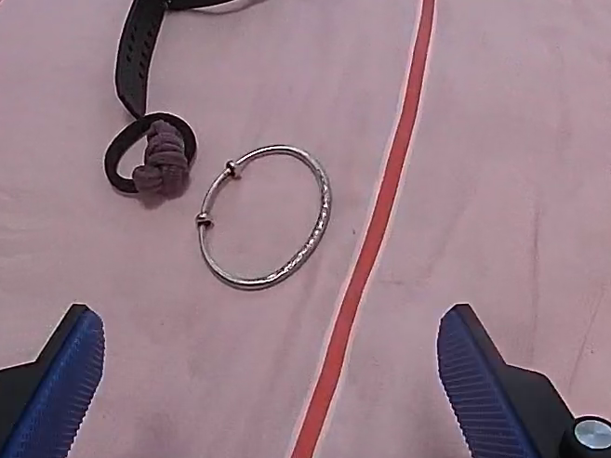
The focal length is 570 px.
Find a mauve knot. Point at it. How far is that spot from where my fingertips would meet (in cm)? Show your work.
Where the fingertips would meet: at (277, 339), depth ≈ 12.9 cm
Mauve knot: at (162, 175), depth ≈ 20.1 cm
Ahead = object depth - fingertip depth = 20.1 - 12.9 = 7.2 cm
Right of the fingertips ≈ -4.0 cm
Down from the fingertips ≈ -3.9 cm
Straight-line distance = sqrt(ahead^2 + right^2 + down^2) = sqrt(7.2^2 + (-4.0)^2 + (-3.9)^2) = 9.1 cm
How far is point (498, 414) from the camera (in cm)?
8.3
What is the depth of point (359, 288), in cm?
17.6
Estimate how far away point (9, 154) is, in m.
0.23
